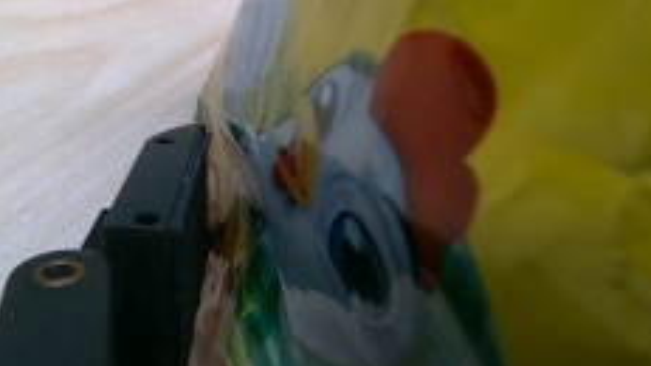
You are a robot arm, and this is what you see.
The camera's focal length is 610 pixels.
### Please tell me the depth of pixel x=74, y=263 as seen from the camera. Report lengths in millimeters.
approx. 70 mm

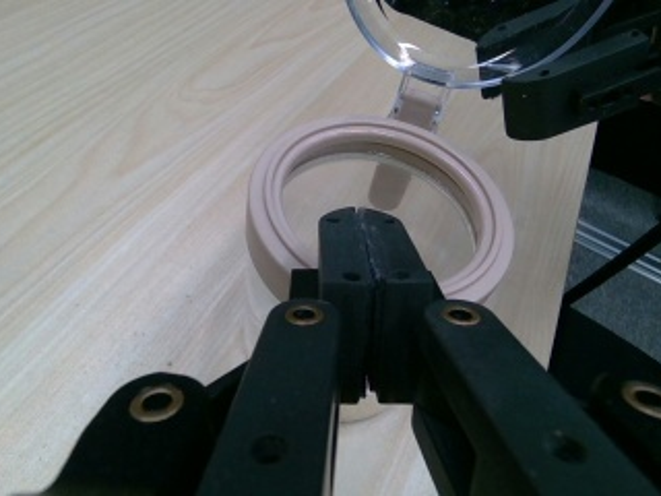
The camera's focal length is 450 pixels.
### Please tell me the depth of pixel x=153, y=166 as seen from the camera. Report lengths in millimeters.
approx. 251 mm

